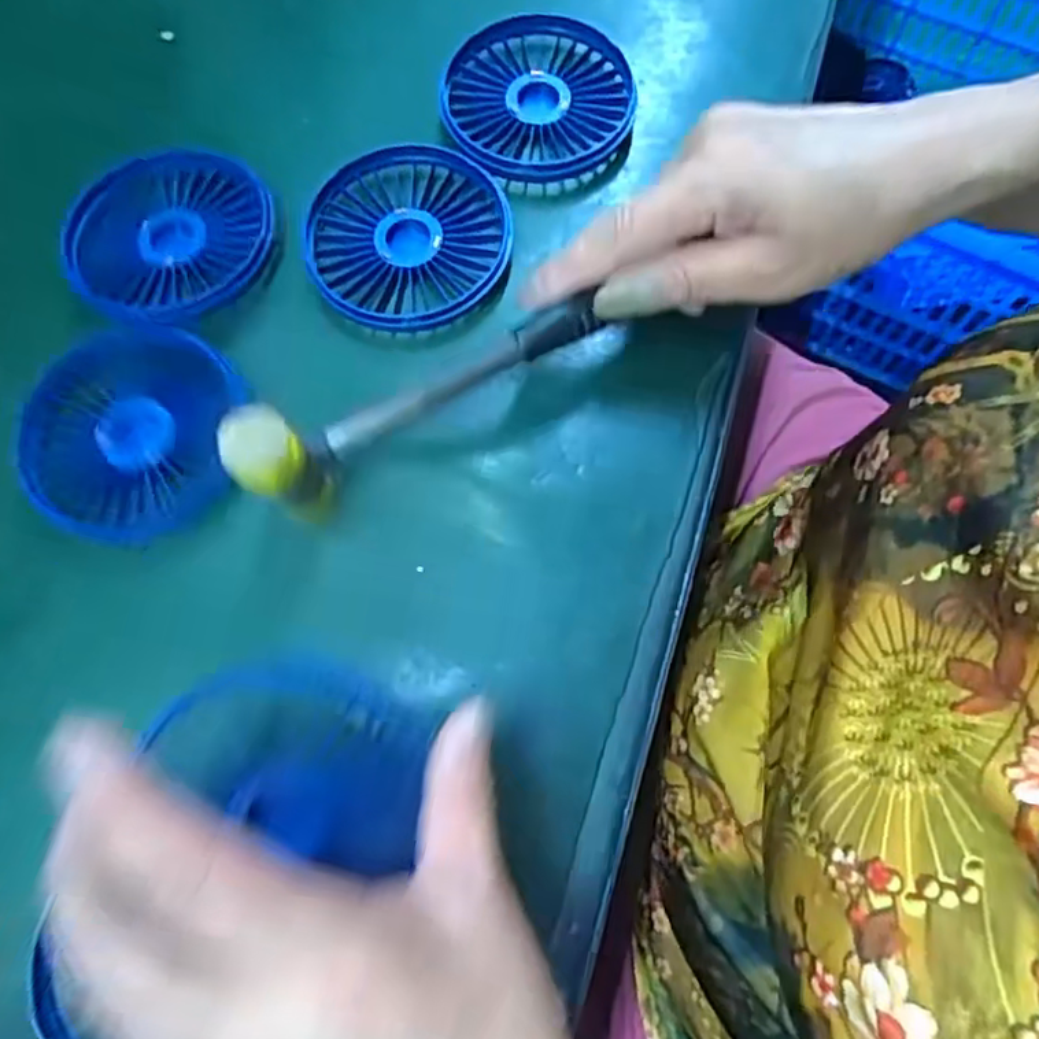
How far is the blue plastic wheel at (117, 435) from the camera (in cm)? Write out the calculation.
Edge pixels: (25, 402), (243, 402)
Real size ≈ 8.7 cm
Size in the image = 243 − 25 = 218 px
Focal length ≈ 780 px
Distance from the camera = focal length × real size ÷ size in the image = 780 × 8.7 ÷ 218 = 31.1 cm
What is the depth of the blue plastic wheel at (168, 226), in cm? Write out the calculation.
Edge pixels: (61, 236), (276, 236)
Real size ≈ 9.2 cm
Size in the image = 276 − 61 = 215 px
Distance from the camera = focal length × real size ÷ size in the image = 780 × 9.2 ÷ 215 = 33.4 cm
